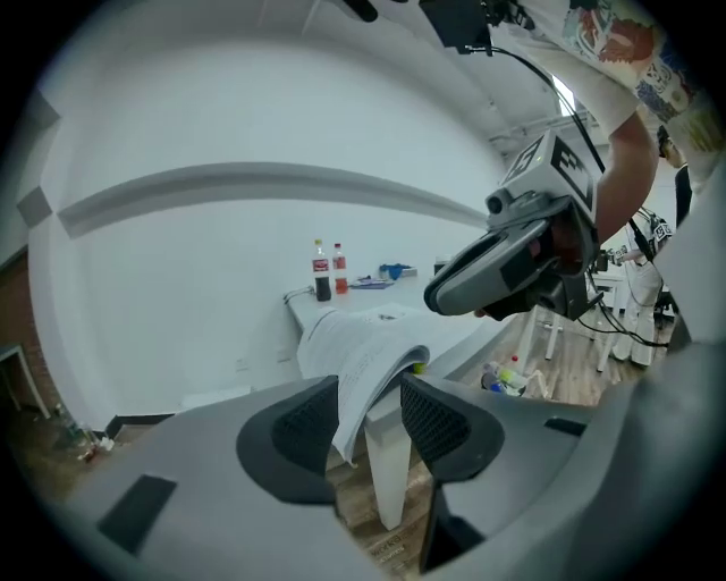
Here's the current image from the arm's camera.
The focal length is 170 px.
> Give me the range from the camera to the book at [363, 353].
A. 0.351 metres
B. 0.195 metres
B. 0.195 metres
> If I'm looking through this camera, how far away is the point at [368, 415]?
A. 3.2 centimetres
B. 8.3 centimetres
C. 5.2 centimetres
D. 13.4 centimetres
D. 13.4 centimetres
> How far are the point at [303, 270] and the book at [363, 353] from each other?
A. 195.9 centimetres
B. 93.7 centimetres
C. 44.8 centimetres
B. 93.7 centimetres
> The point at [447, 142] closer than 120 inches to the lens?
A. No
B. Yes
B. Yes
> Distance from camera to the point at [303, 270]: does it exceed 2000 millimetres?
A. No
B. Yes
A. No
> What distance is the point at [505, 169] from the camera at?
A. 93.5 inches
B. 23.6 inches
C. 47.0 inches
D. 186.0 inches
A. 93.5 inches
